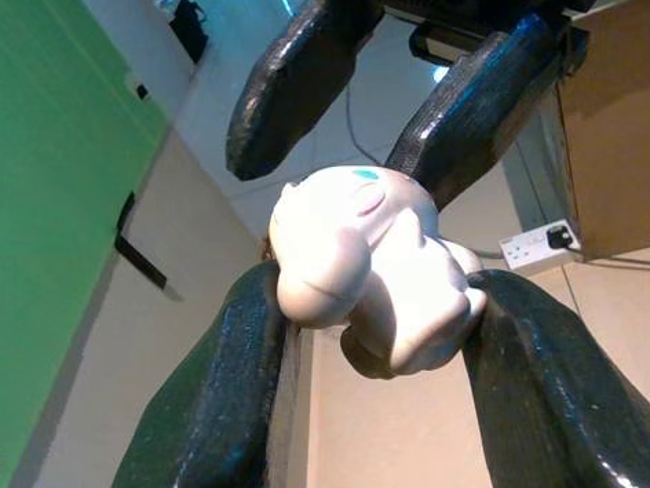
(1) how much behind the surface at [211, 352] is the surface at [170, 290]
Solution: The gap is 68.7 centimeters.
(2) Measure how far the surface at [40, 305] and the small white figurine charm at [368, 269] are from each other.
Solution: Close to 54.6 centimeters.
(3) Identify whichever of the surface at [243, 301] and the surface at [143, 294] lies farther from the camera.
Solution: The surface at [143, 294], I'd say.
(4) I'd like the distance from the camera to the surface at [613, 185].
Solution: 86.4 centimeters from the camera.
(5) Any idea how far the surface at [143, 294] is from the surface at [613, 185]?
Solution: The distance is about 71.4 centimeters.
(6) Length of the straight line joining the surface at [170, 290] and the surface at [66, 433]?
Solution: roughly 25.2 centimeters
